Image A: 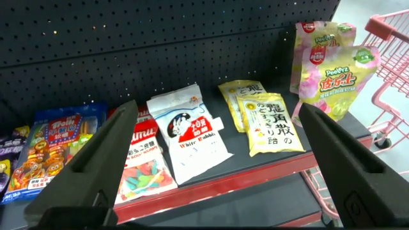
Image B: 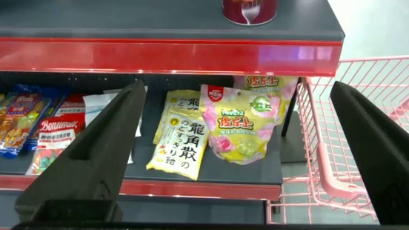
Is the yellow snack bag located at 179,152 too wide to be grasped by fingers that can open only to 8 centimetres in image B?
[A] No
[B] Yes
[B] Yes
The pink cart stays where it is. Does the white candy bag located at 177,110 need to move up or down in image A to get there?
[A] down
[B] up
[B] up
